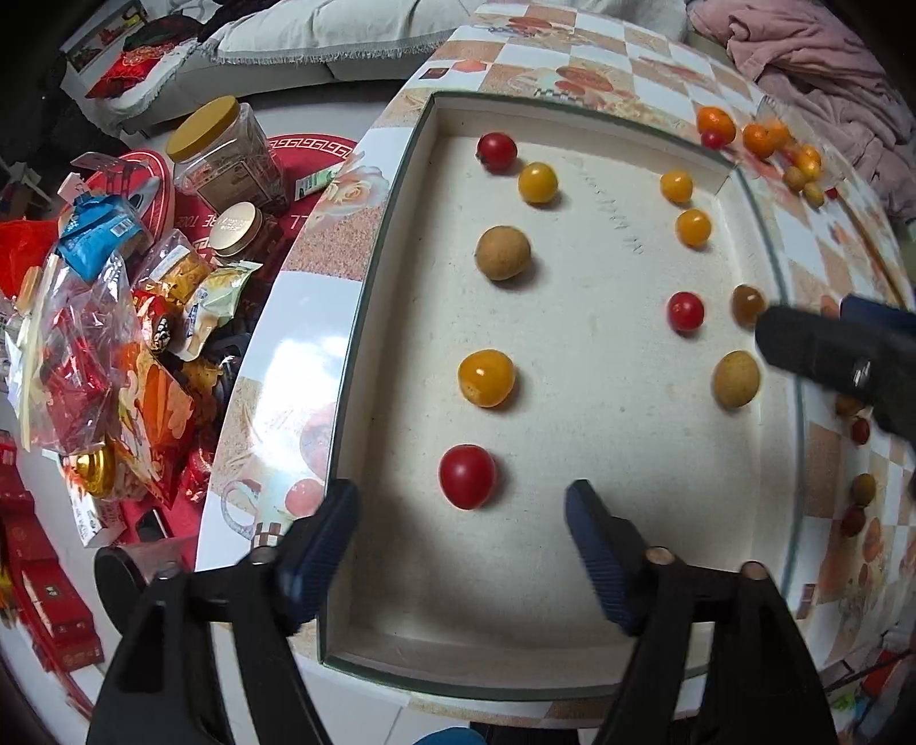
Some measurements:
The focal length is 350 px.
**Question:** Checking: how far is the tray from my camera right now?
a) 3.3 centimetres
b) 13.0 centimetres
c) 5.2 centimetres
d) 8.3 centimetres
**Answer:** b)

**Question:** What's the actual width across the red tomato at pixel x=465, y=466 (cm)?
**Answer:** 2.1 centimetres

**Question:** What depth does the camera see the brown fruit at pixel x=504, y=249 at?
a) 14.0 centimetres
b) 24.6 centimetres
c) 4.6 centimetres
d) 8.0 centimetres
**Answer:** a)

